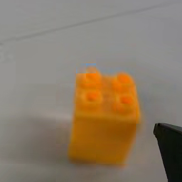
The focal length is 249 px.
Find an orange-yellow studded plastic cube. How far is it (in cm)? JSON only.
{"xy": [104, 117], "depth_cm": 11.7}
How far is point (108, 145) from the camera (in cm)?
12.8
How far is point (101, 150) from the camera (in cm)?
13.1
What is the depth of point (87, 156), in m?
0.136
